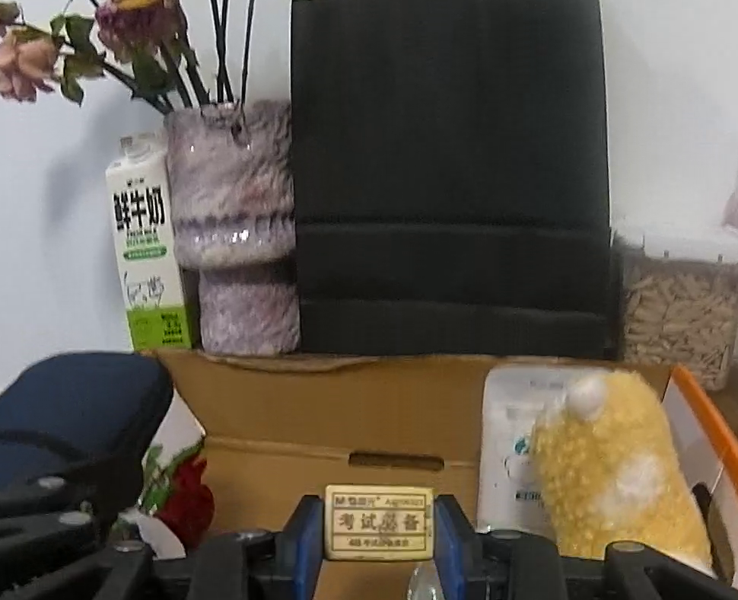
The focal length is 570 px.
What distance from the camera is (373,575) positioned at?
24.4 centimetres

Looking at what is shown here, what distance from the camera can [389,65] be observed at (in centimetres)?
42.4

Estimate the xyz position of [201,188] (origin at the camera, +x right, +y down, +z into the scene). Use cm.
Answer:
(-14.7, -10.1, 48.3)

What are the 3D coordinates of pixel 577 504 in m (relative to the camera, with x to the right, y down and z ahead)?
(0.071, 0.068, 0.174)

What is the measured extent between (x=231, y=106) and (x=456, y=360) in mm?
302

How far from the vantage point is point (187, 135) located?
47.5 centimetres

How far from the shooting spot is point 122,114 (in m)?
0.65

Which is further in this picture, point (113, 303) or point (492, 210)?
point (113, 303)

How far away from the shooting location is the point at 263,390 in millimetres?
350

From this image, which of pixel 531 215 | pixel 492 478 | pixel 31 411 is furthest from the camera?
pixel 531 215

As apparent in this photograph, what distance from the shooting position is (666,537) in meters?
0.16

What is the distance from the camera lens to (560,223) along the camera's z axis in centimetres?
40.0

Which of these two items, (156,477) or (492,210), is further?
(492,210)

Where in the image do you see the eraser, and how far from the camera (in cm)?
(378, 522), 12.4 cm

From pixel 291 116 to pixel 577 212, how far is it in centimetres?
24.3

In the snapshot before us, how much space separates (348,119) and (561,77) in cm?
17.1

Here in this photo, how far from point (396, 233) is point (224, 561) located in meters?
0.39

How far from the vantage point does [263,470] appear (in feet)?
1.11
